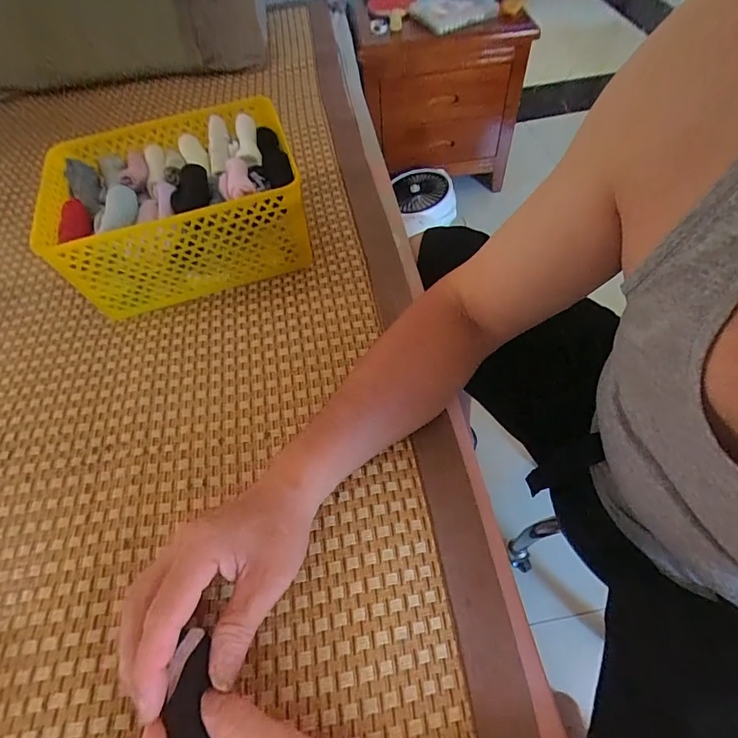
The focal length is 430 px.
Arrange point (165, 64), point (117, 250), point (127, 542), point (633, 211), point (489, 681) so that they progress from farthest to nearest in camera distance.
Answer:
point (165, 64)
point (117, 250)
point (127, 542)
point (489, 681)
point (633, 211)

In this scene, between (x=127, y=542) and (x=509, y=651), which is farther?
(x=127, y=542)

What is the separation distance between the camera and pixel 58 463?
0.403m

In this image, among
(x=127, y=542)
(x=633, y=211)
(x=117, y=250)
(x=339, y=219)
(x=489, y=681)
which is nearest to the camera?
(x=633, y=211)

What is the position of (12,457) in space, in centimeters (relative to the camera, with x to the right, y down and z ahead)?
(-34.2, 8.5, 40.8)

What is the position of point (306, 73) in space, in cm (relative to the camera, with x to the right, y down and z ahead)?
(-11.3, -53.2, 76.8)

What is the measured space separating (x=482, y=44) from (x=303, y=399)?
1018 mm

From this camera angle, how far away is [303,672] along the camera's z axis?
12.09 inches

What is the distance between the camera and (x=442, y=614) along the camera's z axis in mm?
333

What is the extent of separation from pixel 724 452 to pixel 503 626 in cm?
20.2

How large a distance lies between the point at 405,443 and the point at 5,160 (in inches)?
32.37

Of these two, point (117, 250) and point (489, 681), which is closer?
point (489, 681)

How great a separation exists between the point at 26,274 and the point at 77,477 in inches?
12.73

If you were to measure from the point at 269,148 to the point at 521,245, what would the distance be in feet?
1.257

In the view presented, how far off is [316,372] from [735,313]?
0.339 meters

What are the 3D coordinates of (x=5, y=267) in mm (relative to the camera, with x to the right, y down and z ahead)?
(-481, -134, 564)

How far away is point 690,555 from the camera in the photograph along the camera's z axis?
342 millimetres

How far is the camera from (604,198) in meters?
0.277

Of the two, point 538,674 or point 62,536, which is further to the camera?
point 62,536

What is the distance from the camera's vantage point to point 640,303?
11.10 inches

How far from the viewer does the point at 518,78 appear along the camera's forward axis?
3.606ft

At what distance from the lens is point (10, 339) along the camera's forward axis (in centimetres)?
49.5

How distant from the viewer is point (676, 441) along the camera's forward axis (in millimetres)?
294
